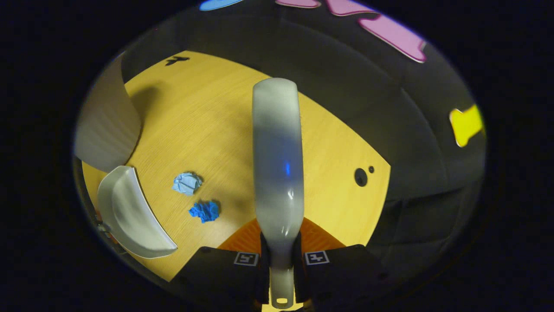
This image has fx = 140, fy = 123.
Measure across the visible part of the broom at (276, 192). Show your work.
Physical span ~ 3.2 cm
Edges: (254, 193), (304, 192)
Span in the image = sqrt((304 - 254)**2 + (193 - 192)**2) = 50 px
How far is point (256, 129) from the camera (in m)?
0.085
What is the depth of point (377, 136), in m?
0.379
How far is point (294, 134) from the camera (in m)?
0.084
